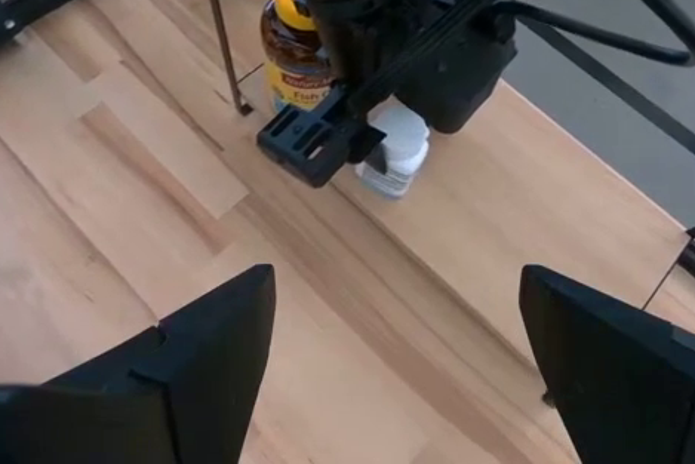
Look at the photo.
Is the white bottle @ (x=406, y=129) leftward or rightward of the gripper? right
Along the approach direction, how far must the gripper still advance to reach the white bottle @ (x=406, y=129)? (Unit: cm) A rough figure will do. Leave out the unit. 26
